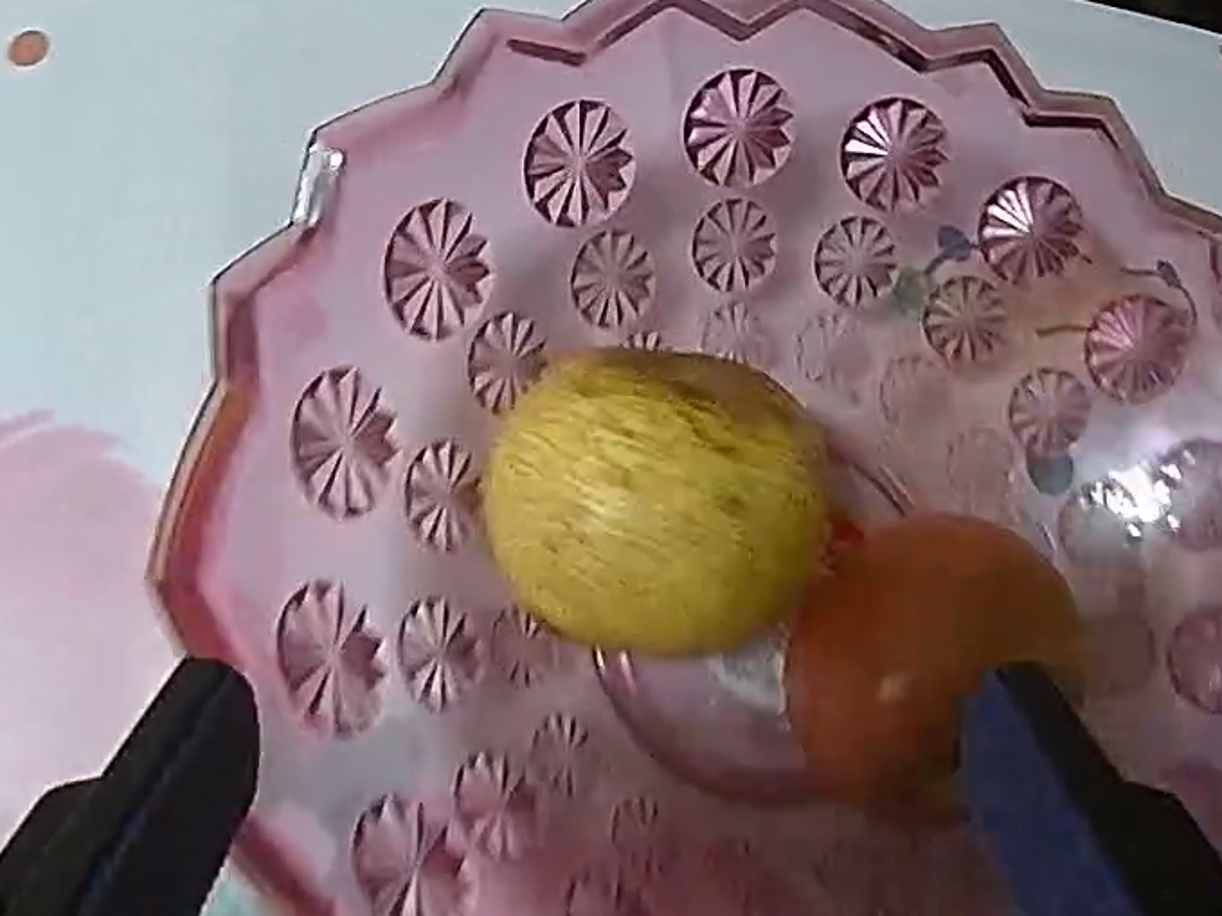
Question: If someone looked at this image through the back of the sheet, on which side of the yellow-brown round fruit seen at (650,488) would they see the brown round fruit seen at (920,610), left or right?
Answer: Left

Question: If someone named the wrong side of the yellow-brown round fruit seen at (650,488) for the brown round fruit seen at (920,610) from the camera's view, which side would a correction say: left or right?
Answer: Right

